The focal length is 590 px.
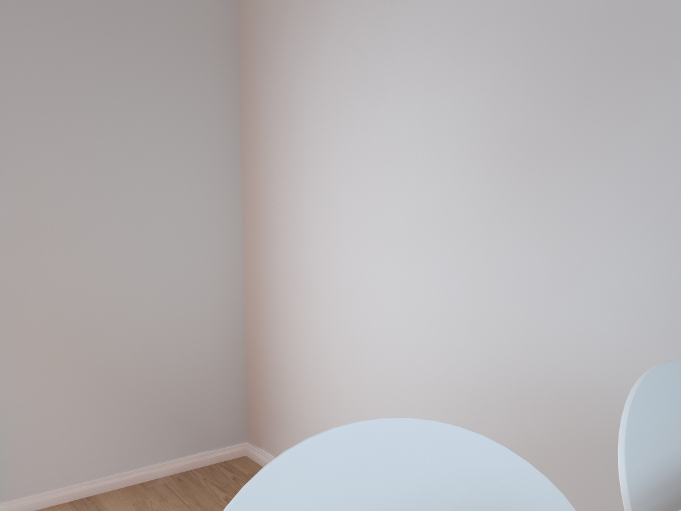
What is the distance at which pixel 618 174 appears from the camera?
1.30m

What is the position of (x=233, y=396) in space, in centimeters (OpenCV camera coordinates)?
(-42, 70, 280)

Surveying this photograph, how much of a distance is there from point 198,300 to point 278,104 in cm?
95

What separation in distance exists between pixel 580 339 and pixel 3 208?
2040mm

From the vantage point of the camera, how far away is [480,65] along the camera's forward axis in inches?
63.3

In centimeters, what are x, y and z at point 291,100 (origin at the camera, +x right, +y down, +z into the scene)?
(-13, -61, 241)

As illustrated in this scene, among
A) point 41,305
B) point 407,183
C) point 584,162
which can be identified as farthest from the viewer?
point 41,305

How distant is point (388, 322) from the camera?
1962 mm

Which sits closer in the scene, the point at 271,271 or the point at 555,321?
the point at 555,321

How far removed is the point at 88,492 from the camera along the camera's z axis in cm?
241

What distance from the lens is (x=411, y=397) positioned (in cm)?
188

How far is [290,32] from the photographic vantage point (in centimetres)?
240

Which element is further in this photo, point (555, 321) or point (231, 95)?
point (231, 95)

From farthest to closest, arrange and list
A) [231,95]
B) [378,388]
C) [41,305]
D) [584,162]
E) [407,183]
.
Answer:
1. [231,95]
2. [41,305]
3. [378,388]
4. [407,183]
5. [584,162]

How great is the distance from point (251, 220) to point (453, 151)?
1267mm

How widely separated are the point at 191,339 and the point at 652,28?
6.95 ft

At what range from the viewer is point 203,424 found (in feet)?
8.91

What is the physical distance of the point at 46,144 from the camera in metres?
2.32

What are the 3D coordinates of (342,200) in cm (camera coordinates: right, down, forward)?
(7, -18, 215)

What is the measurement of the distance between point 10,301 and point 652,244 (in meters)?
2.15

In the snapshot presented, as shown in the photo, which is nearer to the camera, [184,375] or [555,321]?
[555,321]

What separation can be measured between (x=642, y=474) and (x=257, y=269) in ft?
6.84

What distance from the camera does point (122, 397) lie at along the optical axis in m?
2.50
